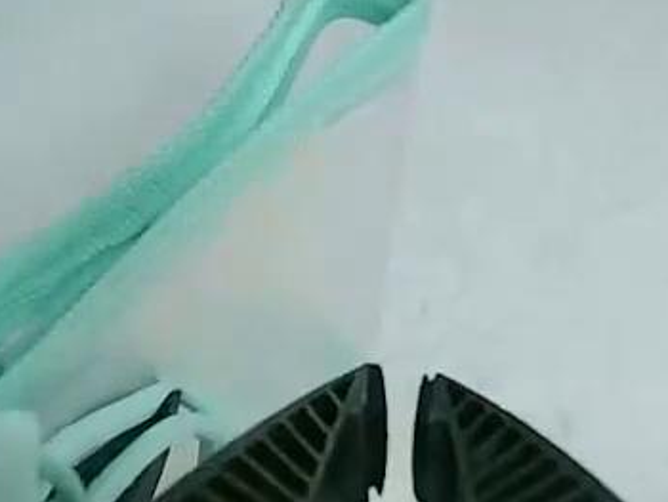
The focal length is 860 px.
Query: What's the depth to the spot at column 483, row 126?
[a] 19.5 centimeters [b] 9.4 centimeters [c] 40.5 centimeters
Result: [c] 40.5 centimeters
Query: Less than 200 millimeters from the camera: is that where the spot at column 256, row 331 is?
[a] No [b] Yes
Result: [a] No
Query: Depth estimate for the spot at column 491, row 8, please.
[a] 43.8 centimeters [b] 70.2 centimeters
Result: [a] 43.8 centimeters
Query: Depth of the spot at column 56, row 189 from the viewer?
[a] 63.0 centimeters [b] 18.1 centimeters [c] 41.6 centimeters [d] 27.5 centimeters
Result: [c] 41.6 centimeters
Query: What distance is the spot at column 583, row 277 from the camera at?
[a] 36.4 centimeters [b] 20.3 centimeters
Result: [a] 36.4 centimeters
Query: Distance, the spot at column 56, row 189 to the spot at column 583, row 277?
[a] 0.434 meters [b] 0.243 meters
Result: [b] 0.243 meters
